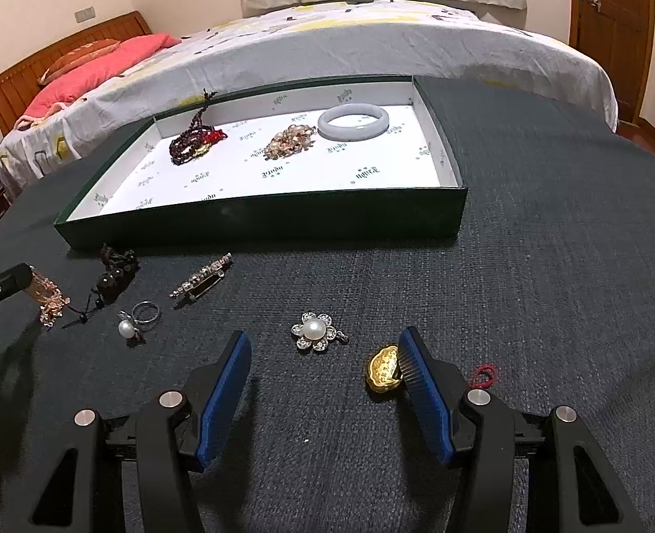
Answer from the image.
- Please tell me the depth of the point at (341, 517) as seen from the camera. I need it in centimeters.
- 9.2 centimeters
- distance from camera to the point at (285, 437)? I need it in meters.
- 0.117 meters
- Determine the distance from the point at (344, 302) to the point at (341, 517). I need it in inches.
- 4.0 inches
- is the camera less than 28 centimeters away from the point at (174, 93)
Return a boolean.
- False
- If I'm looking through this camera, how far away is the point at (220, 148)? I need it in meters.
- 0.294 meters
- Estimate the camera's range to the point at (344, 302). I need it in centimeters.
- 15.8 centimeters
